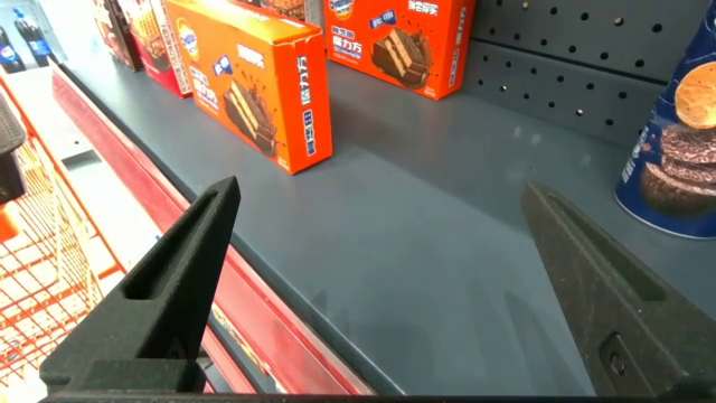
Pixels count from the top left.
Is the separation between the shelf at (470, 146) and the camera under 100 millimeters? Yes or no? No.
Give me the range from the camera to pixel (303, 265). 236 millimeters.
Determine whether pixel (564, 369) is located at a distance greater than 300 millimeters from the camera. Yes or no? No.
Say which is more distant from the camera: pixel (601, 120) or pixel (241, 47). Pixel (601, 120).
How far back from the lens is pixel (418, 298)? 222 millimeters.
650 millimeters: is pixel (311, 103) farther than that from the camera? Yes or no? No.
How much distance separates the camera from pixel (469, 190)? 296 millimeters.
